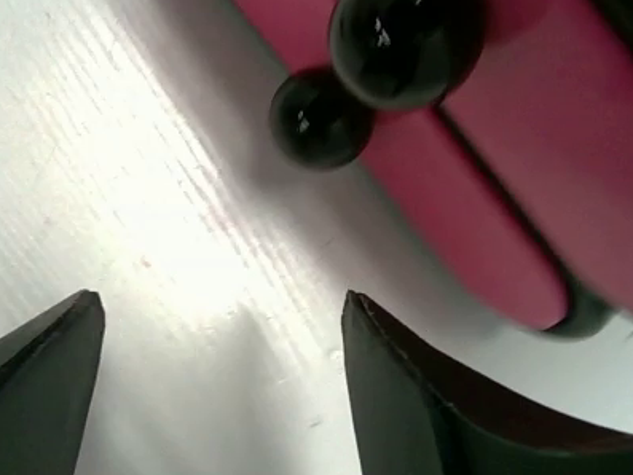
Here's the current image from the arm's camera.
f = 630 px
* **camera-to-point [369, 314] distance (millimetres):** 130
* **3D dist point [369, 314] to point [503, 7] (millimetres):** 65
* **viewer distance to point [78, 223] (millimetres):** 194
* **camera depth of point [335, 206] (millimetres):** 219
* **depth to point [123, 78] (millimetres):** 203
